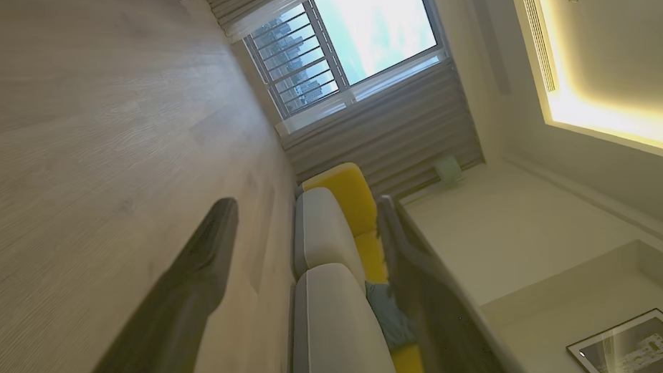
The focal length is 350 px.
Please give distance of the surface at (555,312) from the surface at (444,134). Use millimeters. 2163 millimeters
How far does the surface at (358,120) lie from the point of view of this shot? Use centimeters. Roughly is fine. 393 centimeters
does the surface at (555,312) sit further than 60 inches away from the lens yes
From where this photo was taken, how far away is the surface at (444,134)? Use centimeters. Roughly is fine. 409 centimeters
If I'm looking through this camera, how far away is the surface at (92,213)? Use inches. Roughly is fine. 31 inches
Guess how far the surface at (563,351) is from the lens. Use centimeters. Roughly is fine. 228 centimeters
